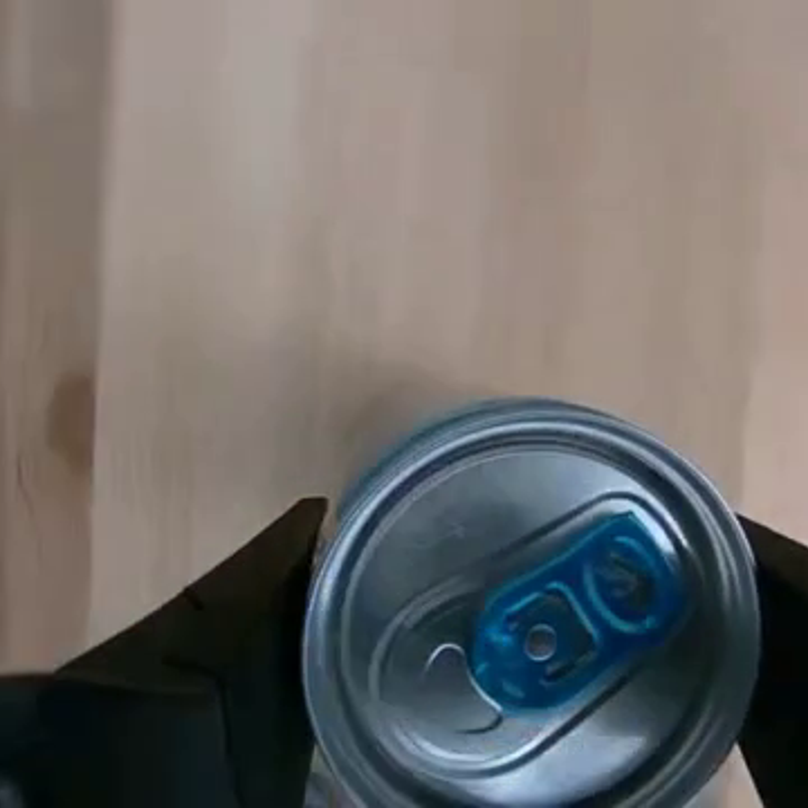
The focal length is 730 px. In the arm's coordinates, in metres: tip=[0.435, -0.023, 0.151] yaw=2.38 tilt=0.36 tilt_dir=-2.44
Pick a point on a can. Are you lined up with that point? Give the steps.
Can: pixel (530, 620)
Spot straight below the gripper: (532, 528)
Gap right in the image ≈ -0.003 m
Gap up in the image ≈ -0.007 m
Image right, in the arm's axes = (cos(yaw), sin(yaw)) = (cos(2.38), sin(2.38)) = (-0.724, 0.690)
Image up, in the arm's axes = (-sin(yaw), cos(yaw)) = (-0.690, -0.724)
Move = gap right × image right + gap up × image up = -0.003 × (-0.724, 0.690) + (-0.007) × (-0.690, -0.724) = (0.007, 0.003) m
Target = tip + move = (0.435, -0.023) + (0.007, 0.003) = (0.442, -0.020) m
Distance to move = √(0.007² + 0.003²) = 0.008 m
Lined up (within 0.02 m)? 0.008 < 0.02, so yes
